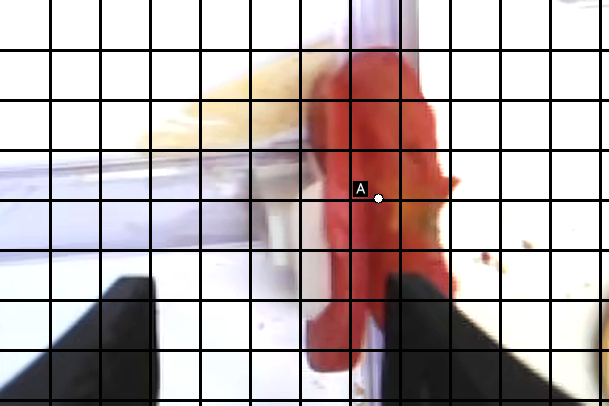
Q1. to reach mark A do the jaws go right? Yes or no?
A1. yes

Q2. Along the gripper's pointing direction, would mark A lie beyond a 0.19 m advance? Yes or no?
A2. no

